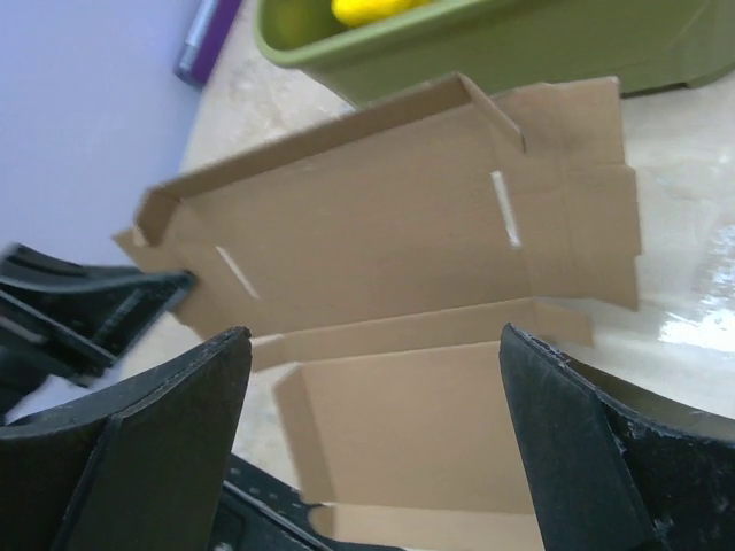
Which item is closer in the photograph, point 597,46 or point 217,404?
point 217,404

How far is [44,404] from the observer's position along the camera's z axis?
2.140ft

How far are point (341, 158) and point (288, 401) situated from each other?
0.220m

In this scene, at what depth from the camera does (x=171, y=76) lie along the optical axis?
0.741 m

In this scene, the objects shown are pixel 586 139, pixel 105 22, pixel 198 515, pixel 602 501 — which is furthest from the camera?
pixel 105 22

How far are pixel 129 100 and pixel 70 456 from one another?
2.566 feet

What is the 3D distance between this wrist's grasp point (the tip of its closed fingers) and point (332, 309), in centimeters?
18.4

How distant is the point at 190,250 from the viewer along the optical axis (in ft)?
1.054

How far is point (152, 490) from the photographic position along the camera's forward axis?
0.086 meters

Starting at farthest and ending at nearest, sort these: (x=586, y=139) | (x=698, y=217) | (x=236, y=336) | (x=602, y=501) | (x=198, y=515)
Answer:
(x=698, y=217), (x=586, y=139), (x=236, y=336), (x=198, y=515), (x=602, y=501)

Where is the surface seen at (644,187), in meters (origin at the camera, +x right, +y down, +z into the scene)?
(0.199, -0.070, 0.331)

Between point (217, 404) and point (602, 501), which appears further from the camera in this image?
point (217, 404)

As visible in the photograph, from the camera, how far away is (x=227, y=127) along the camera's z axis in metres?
0.680

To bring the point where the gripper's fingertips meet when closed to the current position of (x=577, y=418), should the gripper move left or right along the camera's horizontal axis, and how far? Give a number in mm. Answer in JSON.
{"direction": "right", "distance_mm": 43}

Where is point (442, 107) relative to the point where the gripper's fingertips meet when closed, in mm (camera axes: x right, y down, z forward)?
(33, -102, 67)

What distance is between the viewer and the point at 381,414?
14.47 inches

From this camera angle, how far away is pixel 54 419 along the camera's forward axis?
7.3cm

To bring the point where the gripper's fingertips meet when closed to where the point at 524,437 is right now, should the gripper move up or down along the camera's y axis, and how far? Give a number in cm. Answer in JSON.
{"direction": "down", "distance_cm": 2.5}

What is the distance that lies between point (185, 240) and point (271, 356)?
114mm

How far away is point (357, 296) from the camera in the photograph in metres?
0.316

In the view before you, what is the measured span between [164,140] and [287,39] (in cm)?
44.8

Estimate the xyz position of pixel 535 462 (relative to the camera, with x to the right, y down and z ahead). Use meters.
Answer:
(0.041, 0.047, 0.117)

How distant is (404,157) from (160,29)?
0.689m

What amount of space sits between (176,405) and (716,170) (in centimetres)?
36.4

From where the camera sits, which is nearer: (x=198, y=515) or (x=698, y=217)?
(x=198, y=515)

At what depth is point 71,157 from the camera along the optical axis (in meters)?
0.645

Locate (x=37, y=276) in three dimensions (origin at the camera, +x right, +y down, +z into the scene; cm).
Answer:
(-22.3, -0.4, 29.3)
